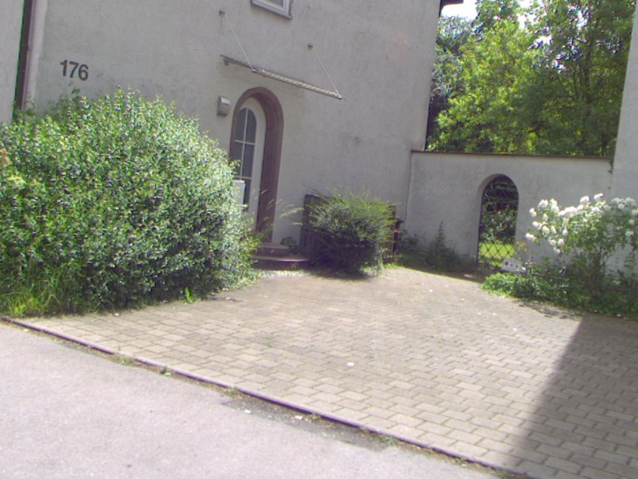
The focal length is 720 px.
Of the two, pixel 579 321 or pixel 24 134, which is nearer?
pixel 24 134

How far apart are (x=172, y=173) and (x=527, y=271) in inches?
234

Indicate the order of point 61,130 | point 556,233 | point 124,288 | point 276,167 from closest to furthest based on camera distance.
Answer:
point 124,288 → point 61,130 → point 556,233 → point 276,167

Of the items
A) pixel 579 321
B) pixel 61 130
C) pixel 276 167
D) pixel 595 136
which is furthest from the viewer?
pixel 595 136

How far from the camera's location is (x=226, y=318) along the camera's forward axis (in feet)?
23.9

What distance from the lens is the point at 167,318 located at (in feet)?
23.0

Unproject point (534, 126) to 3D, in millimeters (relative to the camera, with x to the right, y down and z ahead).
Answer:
(5235, -2651, 17436)

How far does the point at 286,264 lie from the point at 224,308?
11.0ft

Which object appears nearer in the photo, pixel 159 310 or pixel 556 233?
pixel 159 310

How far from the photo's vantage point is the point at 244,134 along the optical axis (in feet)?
39.2

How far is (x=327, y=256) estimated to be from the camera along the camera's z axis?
39.4ft

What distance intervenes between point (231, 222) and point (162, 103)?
1828 mm

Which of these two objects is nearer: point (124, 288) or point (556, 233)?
point (124, 288)

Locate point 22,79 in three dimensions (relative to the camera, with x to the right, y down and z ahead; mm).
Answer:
(-3731, -1935, 8991)

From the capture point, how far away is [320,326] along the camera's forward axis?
24.3 feet

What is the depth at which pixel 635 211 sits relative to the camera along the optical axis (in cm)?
1045

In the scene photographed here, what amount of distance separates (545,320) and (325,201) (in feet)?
13.8

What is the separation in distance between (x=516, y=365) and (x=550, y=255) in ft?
23.3

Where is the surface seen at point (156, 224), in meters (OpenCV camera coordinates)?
(-1.75, -0.15, 7.74)

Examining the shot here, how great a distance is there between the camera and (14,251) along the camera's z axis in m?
6.72

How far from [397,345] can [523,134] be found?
1102 cm

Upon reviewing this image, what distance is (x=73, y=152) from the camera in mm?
7492

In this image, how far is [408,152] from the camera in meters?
15.3
